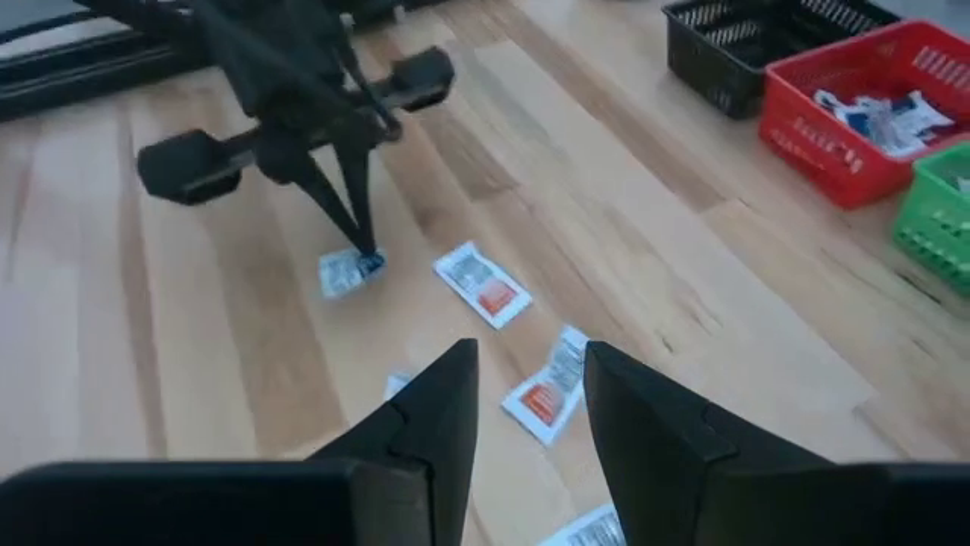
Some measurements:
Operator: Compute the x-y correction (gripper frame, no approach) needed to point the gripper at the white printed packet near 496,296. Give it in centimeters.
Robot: left: 0.4 centimeters, down: 6.6 centimeters
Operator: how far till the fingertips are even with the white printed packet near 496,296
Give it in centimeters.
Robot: 18.8 centimeters
